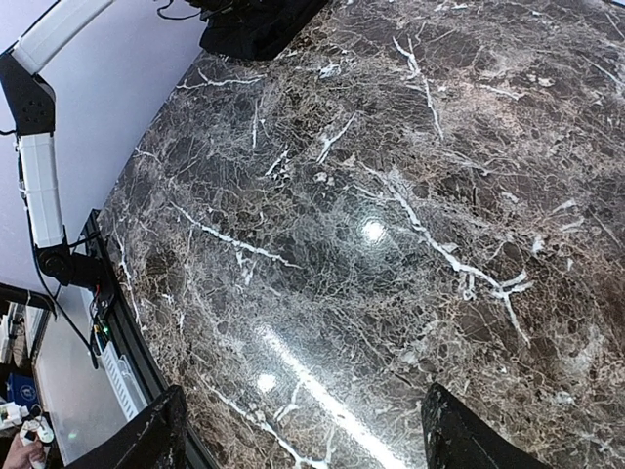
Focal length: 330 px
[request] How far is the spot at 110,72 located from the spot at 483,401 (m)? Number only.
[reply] 0.80
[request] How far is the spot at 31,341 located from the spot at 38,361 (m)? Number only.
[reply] 0.11
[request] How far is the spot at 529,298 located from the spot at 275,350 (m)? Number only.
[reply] 0.24
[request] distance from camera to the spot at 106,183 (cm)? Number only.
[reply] 69
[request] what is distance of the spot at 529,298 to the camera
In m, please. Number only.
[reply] 0.21
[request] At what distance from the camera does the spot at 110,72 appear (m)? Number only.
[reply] 0.57
